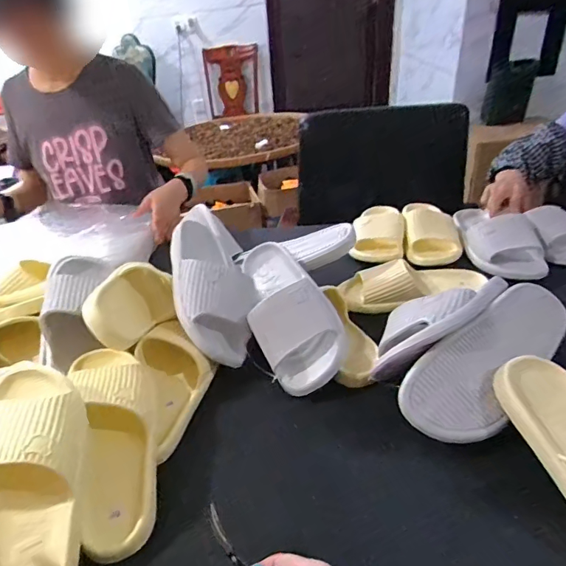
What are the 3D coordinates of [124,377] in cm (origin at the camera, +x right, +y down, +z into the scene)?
(-18.6, 11.2, 50.9)

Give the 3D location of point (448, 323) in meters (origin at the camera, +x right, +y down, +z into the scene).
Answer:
(0.196, 0.051, 0.548)

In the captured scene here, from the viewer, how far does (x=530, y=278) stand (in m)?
0.84

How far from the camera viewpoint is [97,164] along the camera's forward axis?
47.25 inches

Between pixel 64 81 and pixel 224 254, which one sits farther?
pixel 64 81

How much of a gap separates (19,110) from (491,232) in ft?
3.98

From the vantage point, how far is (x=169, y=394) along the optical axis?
1.840 ft

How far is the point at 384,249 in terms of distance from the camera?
2.951 feet

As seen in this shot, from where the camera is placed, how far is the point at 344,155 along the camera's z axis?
1530 millimetres

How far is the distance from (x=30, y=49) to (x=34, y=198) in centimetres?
41.3

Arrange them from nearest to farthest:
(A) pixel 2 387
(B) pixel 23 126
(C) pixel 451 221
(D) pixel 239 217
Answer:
(A) pixel 2 387
(C) pixel 451 221
(B) pixel 23 126
(D) pixel 239 217

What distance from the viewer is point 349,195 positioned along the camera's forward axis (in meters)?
1.56

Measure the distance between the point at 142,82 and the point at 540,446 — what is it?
48.78 inches

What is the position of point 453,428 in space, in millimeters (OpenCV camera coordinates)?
(181, 156, 475)

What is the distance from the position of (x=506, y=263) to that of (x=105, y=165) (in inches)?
38.41

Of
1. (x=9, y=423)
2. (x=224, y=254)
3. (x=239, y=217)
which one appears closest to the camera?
(x=9, y=423)

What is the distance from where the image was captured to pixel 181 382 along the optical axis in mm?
590

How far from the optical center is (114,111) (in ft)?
4.20

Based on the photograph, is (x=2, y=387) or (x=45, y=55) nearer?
(x=2, y=387)

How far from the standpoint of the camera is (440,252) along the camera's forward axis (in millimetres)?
882

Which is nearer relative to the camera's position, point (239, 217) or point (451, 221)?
point (451, 221)

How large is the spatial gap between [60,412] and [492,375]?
459 mm

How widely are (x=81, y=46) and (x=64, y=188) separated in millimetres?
341
